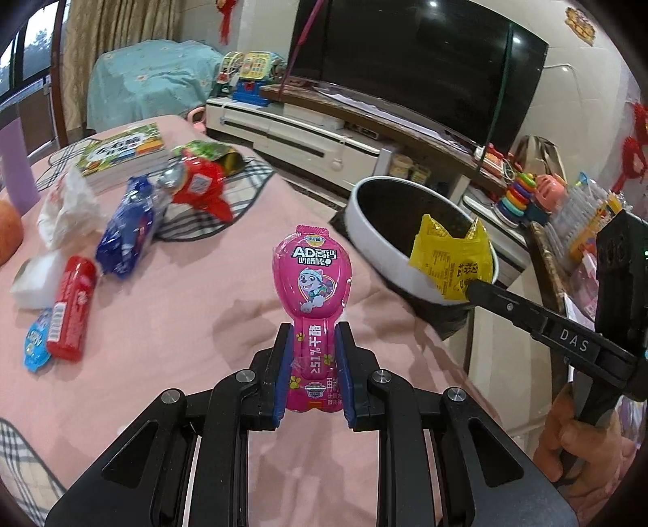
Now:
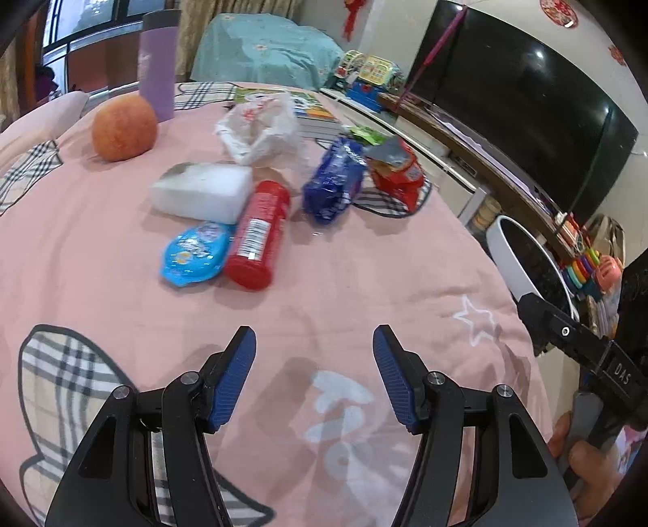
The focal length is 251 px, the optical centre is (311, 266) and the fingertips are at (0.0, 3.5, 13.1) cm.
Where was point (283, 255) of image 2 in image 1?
[91, 323]
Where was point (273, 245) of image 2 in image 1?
[70, 322]
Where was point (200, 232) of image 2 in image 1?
[38, 322]
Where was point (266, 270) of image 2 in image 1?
[66, 347]
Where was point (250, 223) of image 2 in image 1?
[54, 308]
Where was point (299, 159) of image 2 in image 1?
[101, 218]
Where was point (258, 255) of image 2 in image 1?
[58, 336]
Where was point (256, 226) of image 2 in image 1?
[57, 310]
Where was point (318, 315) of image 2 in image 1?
[115, 375]
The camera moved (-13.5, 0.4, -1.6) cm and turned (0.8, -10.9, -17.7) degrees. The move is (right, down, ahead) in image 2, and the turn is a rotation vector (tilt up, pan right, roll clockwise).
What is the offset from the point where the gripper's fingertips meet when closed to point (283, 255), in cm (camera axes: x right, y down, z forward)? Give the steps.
In image 1: (91, 323)
Lens distortion: too large to triangulate
Depth by eye ~ 19.0 cm
Right of the camera = (x - centre x) * depth / focal length = (283 - 311) * 19.0 / 251 = -2.1 cm
Down from the camera = (y - centre y) * depth / focal length = (255 - 266) * 19.0 / 251 = -0.8 cm
From the fingertips = (right, down, depth) - fingertips = (-2.1, -0.8, 19.0) - (0.0, 3.5, 13.1) = (-2.1, -4.3, 5.9) cm
Between the fingers? no
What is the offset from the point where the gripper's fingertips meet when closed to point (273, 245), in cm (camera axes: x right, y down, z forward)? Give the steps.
In image 1: (70, 322)
Lens distortion: too large to triangulate
Depth by eye ~ 16.5 cm
Right of the camera ~ -2.6 cm
Down from the camera ~ -1.5 cm
From the fingertips = (right, down, depth) - fingertips = (-2.6, -1.5, 16.5) - (0.0, 3.5, 13.1) = (-2.6, -5.0, 3.4) cm
Between the fingers? no
